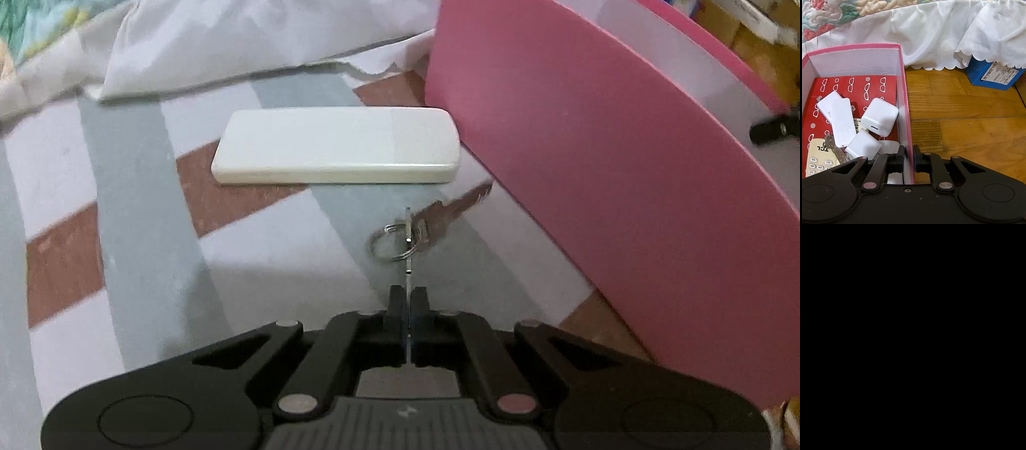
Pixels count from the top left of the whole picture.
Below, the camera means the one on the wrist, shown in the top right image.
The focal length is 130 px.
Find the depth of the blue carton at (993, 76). 317 millimeters
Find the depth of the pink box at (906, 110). 143 millimeters
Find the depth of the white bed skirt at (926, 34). 256 millimeters
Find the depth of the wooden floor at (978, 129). 277 millimeters
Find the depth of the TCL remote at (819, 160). 151 millimeters
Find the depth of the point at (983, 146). 257 millimeters
